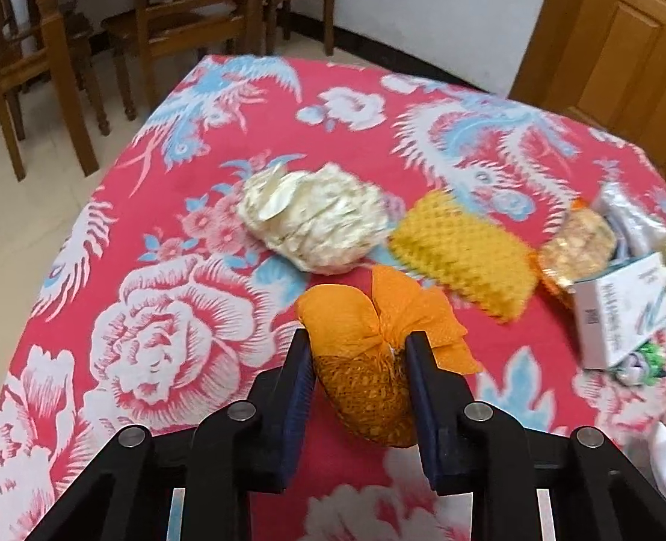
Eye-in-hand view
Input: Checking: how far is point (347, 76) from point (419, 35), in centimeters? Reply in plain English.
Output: distance from point (347, 76) to point (419, 35) is roughly 140 cm
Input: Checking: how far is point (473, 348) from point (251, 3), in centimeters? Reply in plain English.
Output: distance from point (473, 348) to point (251, 3) is roughly 112 cm
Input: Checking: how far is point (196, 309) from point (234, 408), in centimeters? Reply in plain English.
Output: distance from point (196, 309) to point (234, 408) is roughly 11 cm
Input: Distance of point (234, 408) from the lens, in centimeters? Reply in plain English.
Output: The camera is separated from point (234, 408) by 8 cm.
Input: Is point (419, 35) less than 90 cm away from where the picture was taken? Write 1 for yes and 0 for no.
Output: 0
